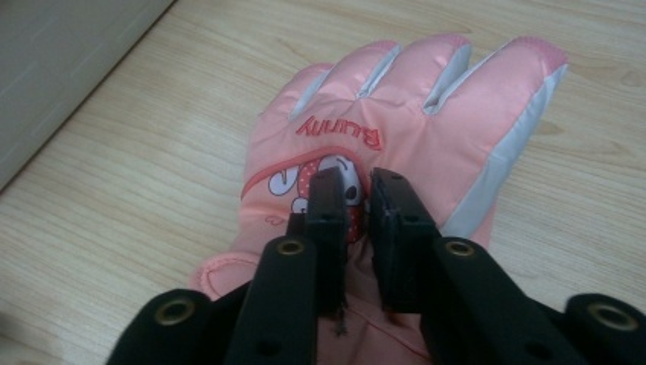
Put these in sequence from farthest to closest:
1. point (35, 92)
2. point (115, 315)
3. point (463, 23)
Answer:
point (463, 23) > point (35, 92) > point (115, 315)

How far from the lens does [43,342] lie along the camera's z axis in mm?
152

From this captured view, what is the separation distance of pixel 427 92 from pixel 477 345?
91 mm

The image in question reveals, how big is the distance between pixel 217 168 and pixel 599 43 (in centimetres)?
27.1

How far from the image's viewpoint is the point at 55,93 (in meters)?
0.187

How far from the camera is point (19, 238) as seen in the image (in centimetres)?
17.3

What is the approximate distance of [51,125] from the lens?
0.192m

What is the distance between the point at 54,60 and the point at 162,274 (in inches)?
5.19

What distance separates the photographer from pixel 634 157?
19.0 cm

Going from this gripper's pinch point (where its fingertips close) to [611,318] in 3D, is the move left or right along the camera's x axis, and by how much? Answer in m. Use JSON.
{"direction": "right", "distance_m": 0.038}

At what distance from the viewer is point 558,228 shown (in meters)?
0.173

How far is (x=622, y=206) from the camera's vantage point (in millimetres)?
178

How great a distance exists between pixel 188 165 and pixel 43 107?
0.086 m

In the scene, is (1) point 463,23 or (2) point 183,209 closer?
(2) point 183,209

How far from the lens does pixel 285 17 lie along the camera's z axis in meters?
0.241

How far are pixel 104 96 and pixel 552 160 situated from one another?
277mm

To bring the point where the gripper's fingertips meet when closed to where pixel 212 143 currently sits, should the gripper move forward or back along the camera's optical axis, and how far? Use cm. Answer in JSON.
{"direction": "forward", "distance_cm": 8.4}

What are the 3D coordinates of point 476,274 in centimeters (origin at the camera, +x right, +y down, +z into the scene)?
(2.9, 1.7, 6.2)

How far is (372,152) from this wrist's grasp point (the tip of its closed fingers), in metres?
0.019

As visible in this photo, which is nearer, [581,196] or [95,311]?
[95,311]

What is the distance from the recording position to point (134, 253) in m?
0.169

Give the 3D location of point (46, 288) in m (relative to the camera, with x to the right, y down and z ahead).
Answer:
(-0.136, 0.052, 0.162)

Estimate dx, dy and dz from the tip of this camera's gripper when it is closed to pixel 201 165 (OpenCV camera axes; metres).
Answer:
(-0.078, -0.016, 0.078)

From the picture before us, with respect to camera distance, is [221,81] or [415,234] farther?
[221,81]

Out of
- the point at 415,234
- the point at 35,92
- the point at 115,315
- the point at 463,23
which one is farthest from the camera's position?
the point at 463,23

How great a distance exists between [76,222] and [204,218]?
0.069 meters

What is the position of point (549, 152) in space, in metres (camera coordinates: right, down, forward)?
(0.132, -0.017, 0.192)
